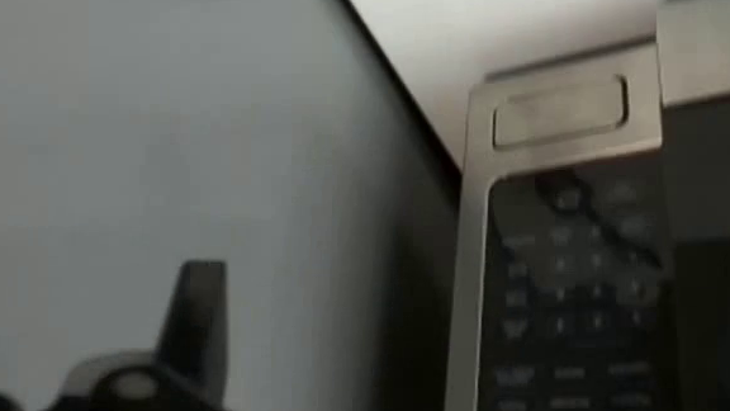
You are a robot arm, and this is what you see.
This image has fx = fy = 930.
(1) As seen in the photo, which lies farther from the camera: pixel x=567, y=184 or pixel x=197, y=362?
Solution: Looks like pixel x=567, y=184.
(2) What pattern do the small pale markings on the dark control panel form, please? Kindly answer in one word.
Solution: Grid
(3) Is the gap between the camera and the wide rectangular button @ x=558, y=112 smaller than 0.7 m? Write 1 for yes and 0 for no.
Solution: 1
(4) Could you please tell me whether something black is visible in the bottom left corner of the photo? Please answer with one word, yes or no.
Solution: Yes
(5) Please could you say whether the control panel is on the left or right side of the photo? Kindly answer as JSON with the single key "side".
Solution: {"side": "right"}
